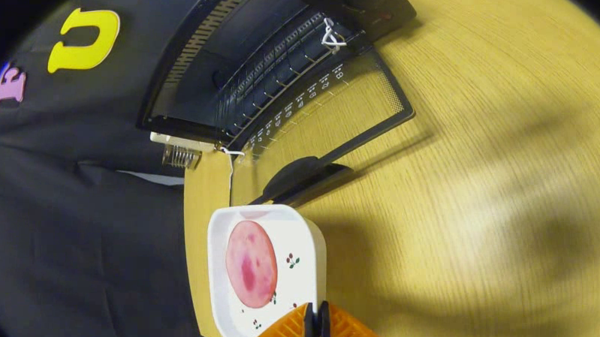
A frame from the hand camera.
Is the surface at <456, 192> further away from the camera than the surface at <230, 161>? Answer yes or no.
No

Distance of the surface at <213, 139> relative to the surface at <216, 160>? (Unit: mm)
About 150 mm

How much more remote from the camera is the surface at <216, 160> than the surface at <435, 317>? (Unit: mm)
About 357 mm

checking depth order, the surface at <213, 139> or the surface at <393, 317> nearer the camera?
The surface at <393, 317>

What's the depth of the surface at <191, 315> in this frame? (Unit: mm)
About 699 mm

